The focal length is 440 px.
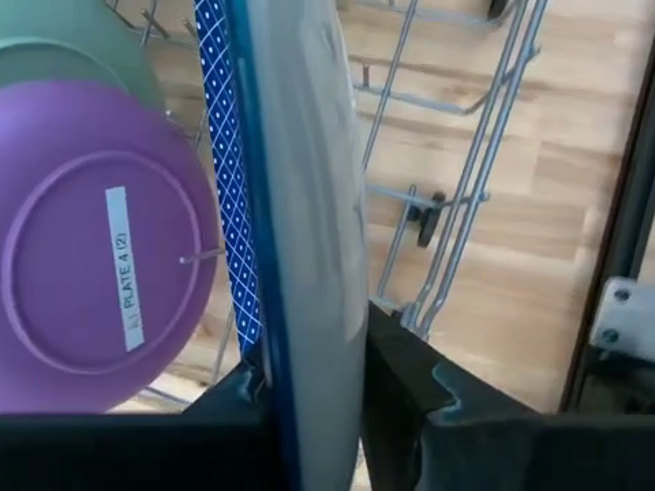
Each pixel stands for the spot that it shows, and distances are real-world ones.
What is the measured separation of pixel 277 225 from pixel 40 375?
194 mm

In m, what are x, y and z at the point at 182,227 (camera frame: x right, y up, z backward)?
(-0.084, 0.011, -0.248)

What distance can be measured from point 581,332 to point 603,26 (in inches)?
8.82

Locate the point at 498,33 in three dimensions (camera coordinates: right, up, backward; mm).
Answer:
(128, 160, -341)

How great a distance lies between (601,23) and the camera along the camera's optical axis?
33.4 cm

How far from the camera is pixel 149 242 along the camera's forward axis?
0.23 m

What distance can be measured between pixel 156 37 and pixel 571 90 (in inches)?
13.11

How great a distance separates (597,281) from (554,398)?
0.10 m

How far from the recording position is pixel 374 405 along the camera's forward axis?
83 millimetres

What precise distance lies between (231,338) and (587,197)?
0.30 m

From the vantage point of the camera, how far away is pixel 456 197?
0.34m

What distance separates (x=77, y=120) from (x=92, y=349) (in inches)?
4.43

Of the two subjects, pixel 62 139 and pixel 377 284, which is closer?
pixel 62 139

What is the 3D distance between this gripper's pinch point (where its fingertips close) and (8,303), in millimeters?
154

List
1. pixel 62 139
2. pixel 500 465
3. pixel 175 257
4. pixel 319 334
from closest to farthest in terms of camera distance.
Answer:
pixel 500 465
pixel 319 334
pixel 62 139
pixel 175 257

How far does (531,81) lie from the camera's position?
341 millimetres

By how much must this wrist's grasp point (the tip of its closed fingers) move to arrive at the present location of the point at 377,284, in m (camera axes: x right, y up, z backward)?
(0.037, -0.013, -0.249)

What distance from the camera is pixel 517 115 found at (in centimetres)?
34.3

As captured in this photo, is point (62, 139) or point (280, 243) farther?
point (62, 139)

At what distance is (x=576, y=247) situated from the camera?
345 mm

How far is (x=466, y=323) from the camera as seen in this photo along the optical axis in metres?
0.35

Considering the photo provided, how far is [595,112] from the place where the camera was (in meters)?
0.34

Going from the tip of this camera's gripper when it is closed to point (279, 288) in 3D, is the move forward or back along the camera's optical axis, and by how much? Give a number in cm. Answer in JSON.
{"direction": "back", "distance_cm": 4.6}

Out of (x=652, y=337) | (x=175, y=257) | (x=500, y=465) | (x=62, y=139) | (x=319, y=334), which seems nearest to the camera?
(x=500, y=465)

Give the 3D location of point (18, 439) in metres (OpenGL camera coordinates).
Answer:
(-0.024, -0.015, -0.032)

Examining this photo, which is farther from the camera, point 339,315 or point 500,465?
point 339,315

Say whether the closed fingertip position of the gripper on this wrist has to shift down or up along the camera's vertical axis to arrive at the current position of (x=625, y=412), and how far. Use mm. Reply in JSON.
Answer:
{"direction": "down", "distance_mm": 87}
